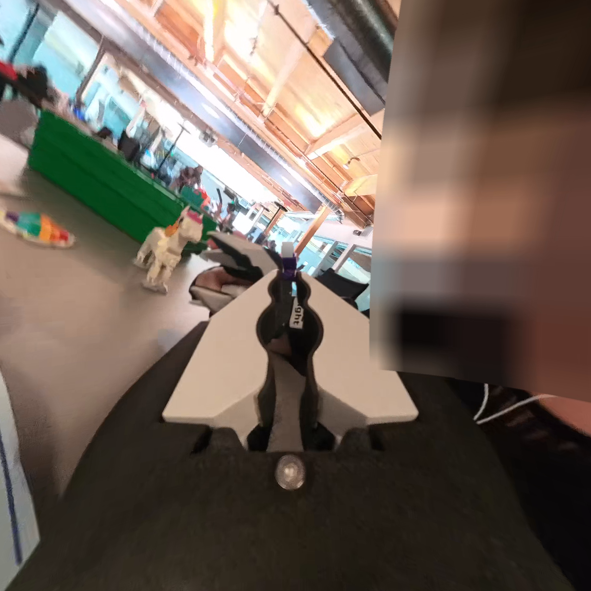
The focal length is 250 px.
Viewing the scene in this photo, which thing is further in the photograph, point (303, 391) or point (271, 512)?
point (303, 391)

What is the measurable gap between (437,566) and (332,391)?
1.43 inches

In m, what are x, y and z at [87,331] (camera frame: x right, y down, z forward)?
(-0.158, 0.028, 0.191)

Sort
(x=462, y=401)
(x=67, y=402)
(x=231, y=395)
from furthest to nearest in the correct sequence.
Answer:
(x=462, y=401) > (x=67, y=402) > (x=231, y=395)

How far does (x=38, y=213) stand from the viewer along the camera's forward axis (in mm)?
312

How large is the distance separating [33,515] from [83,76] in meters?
7.661

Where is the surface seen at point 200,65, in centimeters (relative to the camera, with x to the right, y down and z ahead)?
(-186.0, -446.8, 502.3)

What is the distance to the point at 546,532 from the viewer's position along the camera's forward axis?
18.0cm

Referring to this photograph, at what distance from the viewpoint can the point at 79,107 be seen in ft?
15.394

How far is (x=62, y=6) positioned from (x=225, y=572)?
319.55 inches

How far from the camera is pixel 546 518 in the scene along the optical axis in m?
0.183

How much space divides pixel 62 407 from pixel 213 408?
0.126 meters

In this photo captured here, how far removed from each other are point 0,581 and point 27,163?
61.4cm

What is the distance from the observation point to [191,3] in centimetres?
430.3

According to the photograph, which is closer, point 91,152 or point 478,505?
point 478,505

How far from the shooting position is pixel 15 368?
135 millimetres

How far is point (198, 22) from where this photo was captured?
182.94 inches

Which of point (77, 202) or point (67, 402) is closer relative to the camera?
point (67, 402)

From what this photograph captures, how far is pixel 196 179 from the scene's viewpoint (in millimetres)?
4998

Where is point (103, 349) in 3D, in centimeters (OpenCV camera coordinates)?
(-14.2, 4.1, 18.6)

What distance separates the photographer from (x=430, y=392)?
0.070m

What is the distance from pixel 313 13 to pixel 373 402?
9.720 ft

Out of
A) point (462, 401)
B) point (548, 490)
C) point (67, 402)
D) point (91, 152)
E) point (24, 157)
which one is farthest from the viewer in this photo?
point (24, 157)
